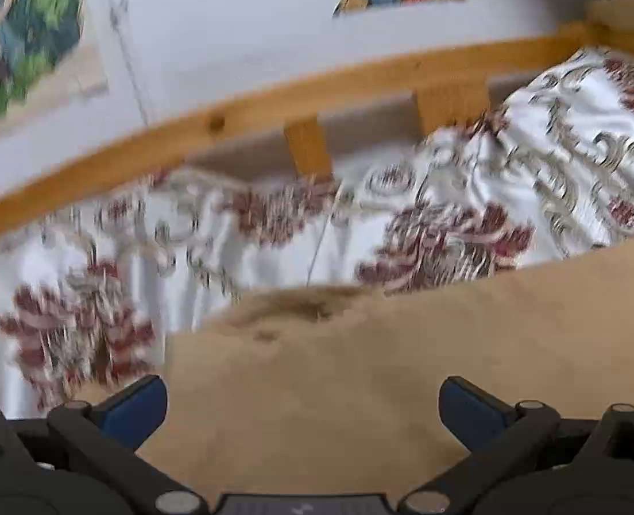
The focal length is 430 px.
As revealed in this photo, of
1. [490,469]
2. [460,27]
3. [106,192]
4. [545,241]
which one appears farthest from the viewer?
[460,27]

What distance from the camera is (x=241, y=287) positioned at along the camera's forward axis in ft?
1.331

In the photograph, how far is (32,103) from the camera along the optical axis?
52.3 cm

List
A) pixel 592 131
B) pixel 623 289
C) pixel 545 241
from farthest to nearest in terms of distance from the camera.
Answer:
pixel 592 131 > pixel 545 241 > pixel 623 289

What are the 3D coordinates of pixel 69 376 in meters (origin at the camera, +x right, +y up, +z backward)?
(-0.192, -0.092, -0.282)

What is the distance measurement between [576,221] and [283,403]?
0.309 m

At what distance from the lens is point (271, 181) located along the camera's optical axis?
0.585 metres

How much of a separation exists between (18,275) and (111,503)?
39.1cm

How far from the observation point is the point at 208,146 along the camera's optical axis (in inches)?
21.18

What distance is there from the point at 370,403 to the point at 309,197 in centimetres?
32.4

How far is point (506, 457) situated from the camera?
71 millimetres

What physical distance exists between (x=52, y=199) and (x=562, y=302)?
23.77 inches

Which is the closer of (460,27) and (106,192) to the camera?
(106,192)

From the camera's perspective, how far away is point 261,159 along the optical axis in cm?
57.4

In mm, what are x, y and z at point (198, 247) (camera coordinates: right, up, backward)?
(-127, 11, -449)

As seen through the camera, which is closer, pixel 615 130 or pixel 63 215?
pixel 615 130

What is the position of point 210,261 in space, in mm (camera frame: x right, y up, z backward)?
(-110, -4, -432)

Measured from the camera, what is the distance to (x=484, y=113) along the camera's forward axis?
21.52 inches

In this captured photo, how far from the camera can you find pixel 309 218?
47.8cm

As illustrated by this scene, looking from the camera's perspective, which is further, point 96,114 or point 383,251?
point 96,114

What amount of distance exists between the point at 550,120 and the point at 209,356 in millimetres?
456

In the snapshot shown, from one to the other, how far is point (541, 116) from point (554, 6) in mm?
365

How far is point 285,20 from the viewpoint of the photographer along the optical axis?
562 millimetres
